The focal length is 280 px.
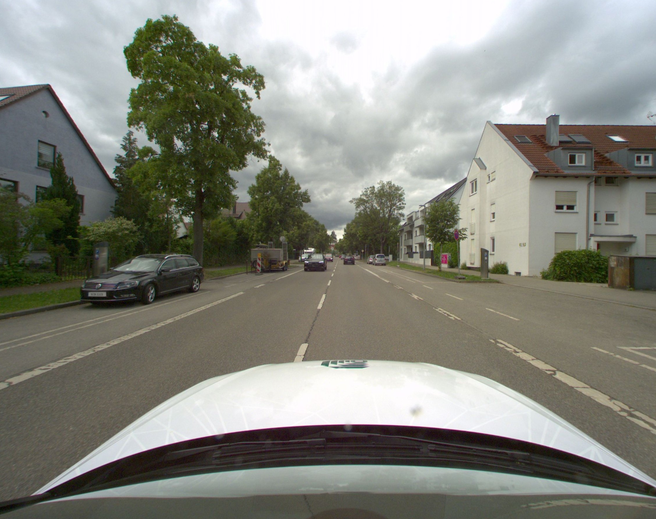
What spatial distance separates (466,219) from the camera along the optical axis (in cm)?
2760

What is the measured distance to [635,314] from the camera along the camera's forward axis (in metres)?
6.99

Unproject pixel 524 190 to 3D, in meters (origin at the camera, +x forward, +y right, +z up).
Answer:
(18.40, 13.28, 4.55)

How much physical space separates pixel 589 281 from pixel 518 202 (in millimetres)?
6750

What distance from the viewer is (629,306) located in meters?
8.19

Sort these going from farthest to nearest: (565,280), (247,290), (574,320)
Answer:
(565,280)
(247,290)
(574,320)

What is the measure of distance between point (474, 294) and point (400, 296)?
9.69 feet

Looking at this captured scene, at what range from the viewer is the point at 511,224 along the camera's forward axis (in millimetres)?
19915

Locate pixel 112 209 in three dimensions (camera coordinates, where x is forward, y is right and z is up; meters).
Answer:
(24.62, -18.11, 4.13)

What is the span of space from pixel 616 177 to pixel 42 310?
93.7ft

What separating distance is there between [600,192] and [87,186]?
37012 mm

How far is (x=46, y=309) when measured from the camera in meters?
7.97

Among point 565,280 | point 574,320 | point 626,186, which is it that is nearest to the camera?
point 574,320

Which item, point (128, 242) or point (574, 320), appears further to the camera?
point (128, 242)

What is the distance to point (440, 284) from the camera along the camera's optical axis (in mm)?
14708

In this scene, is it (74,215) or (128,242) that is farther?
(74,215)

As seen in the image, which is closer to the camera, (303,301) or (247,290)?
(303,301)

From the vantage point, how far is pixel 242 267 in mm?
28571

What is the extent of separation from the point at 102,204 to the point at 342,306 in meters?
24.9

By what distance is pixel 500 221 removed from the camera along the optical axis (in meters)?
21.3

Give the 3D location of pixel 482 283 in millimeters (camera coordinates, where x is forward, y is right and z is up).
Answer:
(15327, 8590, -1280)

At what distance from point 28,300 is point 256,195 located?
2587 centimetres

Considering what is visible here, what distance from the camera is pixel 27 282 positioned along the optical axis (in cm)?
1187
